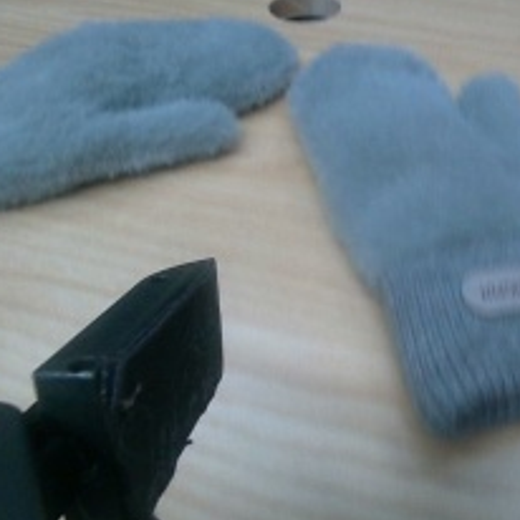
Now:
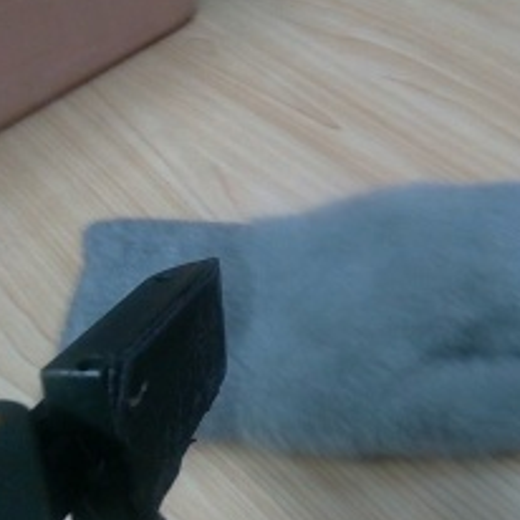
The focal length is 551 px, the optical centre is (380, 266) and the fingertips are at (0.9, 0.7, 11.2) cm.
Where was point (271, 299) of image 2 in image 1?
out of view
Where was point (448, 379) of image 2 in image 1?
[120, 116]
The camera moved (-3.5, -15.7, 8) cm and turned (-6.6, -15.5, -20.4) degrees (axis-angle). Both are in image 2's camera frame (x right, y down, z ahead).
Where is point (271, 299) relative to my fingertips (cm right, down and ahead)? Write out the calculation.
Same point in image 1: out of view, so can't triangulate
Depth by eye ≈ 18.3 cm
Right of the camera = (x - centre x) * depth / focal length = (271 - 380) * 18.3 / 551 = -3.6 cm
Down from the camera = (y - centre y) * depth / focal length = (299 - 266) * 18.3 / 551 = 1.1 cm
Offset = (right, down, depth) - fingertips = (-3.6, 1.1, 18.3) - (0.9, 0.7, 11.2) = (-4.5, 0.4, 7.1) cm
Would closing now pinch that exact spot? no
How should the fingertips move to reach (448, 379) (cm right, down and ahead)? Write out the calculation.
Same point in image 1: (120, 116)
Lens distortion: small
Without the rotation = (120, 116) rotated by (6.6, 15.5, 20.4) degrees = (351, 5)
Disparity in y = 5 - 379 = -374 px
Pixels from centre = 5 - 266 = -261 px
Depth = (focal length * move down - pixels from centre * move ahead) / disparity = (551 * (-15.7) - (-261) * 8) / (-374) = (-8650.7 - (-2088)) / (-374) = -6562.7 / (-374) = 17.5 cm
Right of the camera = (x - centre x) * depth / focal length = (448 - 380) * 17.5 / 551 = 2.2 cm
Down from the camera = (y - centre y) * depth / focal length = (379 - 266) * 17.5 / 551 = 3.6 cm
Offset = (right, down, depth) - fingertips = (2.2, 3.6, 17.5) - (0.9, 0.7, 11.2) = (1.3, 2.9, 6.3) cm
Would closing now pinch that exact spot? no
